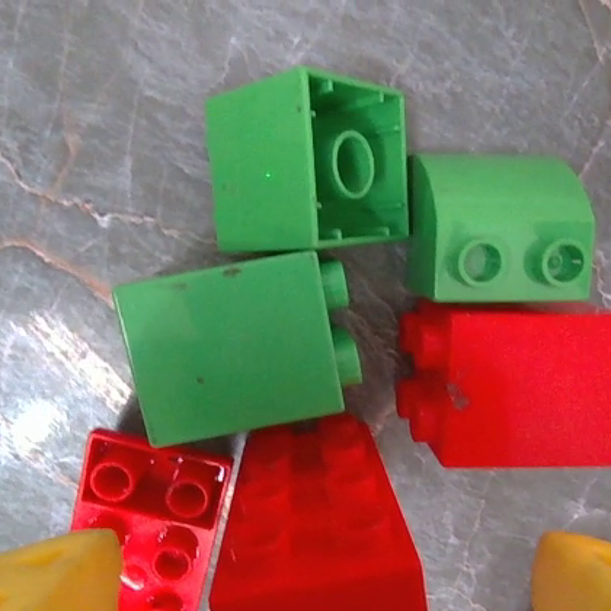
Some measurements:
[request] wrist view, fingers at the green lego located at <307, 144>, up or down?
[A] down
[B] up
[reply] [B]
[request] How much space is there between your fingertips and the red lego located at <319, 607>?
[reply] 1.2 cm
[request] Give me the side offset to the green lego located at <307, 144>, measured from the fingertips.
[reply] Left 0.4 cm
[request] Give the depth of the green lego located at <307, 144> relative to the camera.
[A] 1.3 cm
[B] 5.1 cm
[C] 10.0 cm
[D] 2.6 cm
[reply] [C]
